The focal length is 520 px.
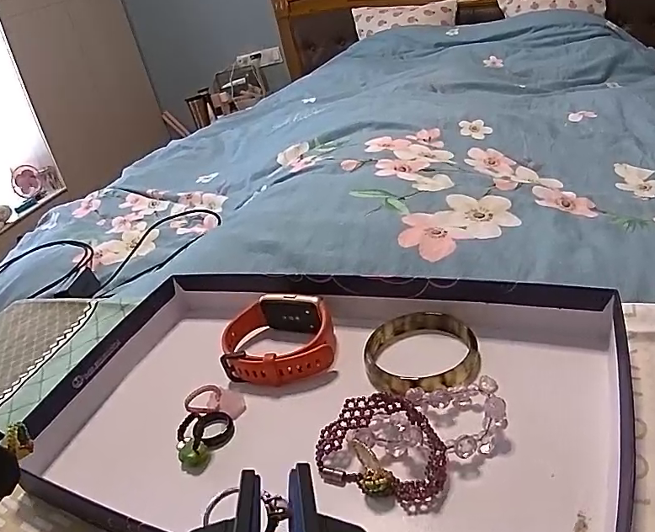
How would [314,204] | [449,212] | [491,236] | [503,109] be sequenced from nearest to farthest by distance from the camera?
[491,236] → [449,212] → [314,204] → [503,109]

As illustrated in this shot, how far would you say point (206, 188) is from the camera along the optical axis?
106.0 centimetres

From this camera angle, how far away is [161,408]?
285 mm

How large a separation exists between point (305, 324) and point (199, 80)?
271.7cm

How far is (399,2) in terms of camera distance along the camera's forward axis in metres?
1.999

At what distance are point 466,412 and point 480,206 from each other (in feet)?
1.271

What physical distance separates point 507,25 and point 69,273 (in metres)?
1.676

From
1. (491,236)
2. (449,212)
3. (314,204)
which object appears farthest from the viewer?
(314,204)

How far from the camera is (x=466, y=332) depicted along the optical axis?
275 millimetres

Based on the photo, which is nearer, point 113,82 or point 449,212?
point 449,212

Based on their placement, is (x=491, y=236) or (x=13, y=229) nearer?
(x=491, y=236)

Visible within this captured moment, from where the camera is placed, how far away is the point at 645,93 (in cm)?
104.7

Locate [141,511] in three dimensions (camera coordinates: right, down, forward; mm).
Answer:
(-89, 117, 217)

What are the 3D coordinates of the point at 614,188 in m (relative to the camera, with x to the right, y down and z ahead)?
(0.412, -0.127, 0.661)

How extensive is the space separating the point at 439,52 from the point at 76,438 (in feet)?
5.825

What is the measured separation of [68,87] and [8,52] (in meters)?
0.395

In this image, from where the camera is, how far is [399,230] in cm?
54.1

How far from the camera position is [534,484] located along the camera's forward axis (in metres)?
0.191

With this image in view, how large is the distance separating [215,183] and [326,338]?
2.810 feet

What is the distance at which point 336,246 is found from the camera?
55.1 cm

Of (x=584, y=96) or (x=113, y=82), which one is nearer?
(x=584, y=96)

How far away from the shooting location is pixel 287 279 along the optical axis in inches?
13.03

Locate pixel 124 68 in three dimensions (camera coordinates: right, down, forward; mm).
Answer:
(-1102, -1166, 2635)
